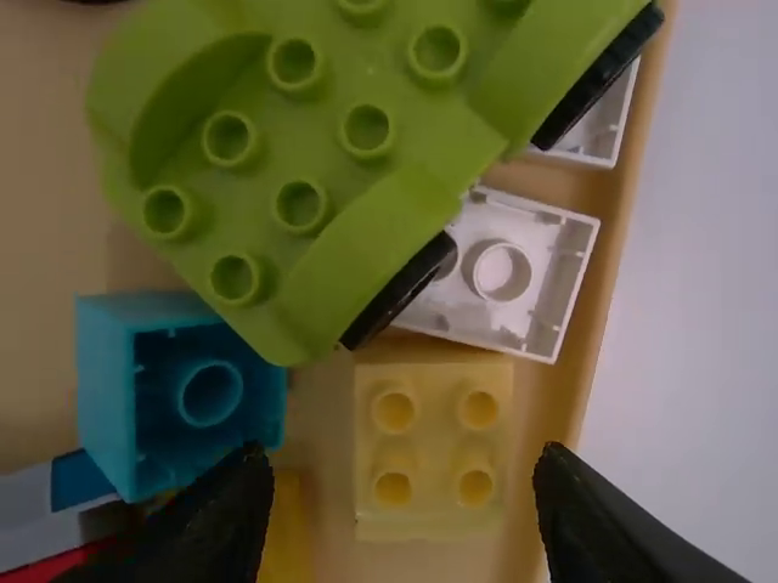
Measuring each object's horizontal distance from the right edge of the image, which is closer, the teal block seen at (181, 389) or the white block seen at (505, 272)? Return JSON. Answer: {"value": "the white block"}
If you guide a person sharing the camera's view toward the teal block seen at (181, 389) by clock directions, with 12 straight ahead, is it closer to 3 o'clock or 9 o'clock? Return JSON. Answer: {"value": "9 o'clock"}
